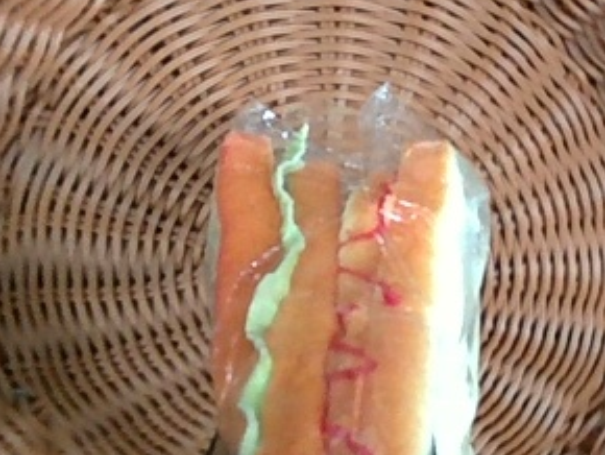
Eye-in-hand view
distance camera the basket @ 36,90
Close to 0.263 m.

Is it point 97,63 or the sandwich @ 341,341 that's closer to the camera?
It looks like the sandwich @ 341,341 is nearer.

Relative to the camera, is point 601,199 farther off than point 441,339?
Yes

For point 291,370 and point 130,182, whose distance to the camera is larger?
Probably point 130,182.

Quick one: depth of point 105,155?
Approximately 0.260 m.

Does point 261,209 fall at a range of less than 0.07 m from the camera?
No

